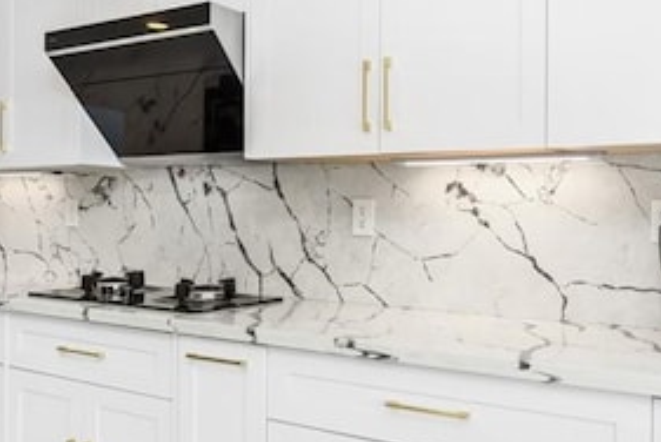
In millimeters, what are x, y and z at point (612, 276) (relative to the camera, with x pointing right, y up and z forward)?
(757, -148, 2108)

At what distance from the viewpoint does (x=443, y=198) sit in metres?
2.37

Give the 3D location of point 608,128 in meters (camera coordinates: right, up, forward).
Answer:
(0.63, 0.21, 1.78)

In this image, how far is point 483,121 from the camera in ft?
6.35

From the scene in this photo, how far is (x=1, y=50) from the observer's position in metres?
3.02

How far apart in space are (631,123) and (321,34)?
876 millimetres

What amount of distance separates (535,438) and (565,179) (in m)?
0.83

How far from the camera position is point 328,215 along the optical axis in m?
2.59

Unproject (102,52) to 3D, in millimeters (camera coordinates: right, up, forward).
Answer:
(-734, 541, 2487)

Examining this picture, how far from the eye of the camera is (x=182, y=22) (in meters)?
2.23

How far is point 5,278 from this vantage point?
3422 millimetres

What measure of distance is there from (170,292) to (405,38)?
50.8 inches

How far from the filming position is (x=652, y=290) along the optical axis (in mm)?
2057

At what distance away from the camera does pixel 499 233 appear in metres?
2.27

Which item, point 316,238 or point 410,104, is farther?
point 316,238

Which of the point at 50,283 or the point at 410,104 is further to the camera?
the point at 50,283

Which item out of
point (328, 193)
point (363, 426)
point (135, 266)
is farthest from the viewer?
point (135, 266)

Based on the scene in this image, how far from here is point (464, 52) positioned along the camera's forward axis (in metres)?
1.96

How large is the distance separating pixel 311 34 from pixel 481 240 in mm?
775

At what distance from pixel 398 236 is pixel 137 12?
3.78 feet

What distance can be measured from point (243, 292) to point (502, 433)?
133 cm

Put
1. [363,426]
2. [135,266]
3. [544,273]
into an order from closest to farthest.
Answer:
[363,426], [544,273], [135,266]
